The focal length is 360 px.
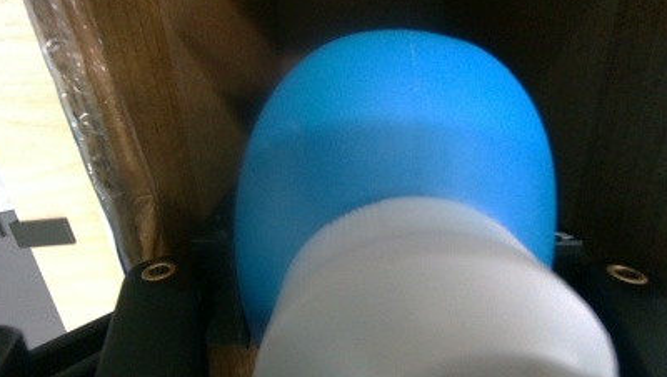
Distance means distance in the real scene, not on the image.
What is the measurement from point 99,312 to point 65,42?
0.32m

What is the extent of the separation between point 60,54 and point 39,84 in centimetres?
24.3

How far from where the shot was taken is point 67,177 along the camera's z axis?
255mm

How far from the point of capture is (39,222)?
26.8 cm

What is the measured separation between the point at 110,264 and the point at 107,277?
0.045 feet

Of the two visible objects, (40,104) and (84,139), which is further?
(40,104)

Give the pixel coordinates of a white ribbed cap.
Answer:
(429, 316)

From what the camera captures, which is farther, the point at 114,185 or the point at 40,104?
the point at 40,104

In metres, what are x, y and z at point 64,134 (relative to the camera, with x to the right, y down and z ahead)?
(-0.183, -0.037, 0.243)

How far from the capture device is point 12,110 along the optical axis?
23.9cm

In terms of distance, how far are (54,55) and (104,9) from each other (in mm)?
11

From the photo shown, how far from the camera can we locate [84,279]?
0.937 ft

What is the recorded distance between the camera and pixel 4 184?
0.26 m

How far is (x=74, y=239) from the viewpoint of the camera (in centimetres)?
27.2

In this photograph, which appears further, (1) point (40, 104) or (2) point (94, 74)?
(1) point (40, 104)

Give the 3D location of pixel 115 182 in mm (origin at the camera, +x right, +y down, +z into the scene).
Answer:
(-35, -1, 58)

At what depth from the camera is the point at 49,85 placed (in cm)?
23.1

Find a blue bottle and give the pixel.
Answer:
(396, 140)

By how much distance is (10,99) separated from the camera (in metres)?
0.24
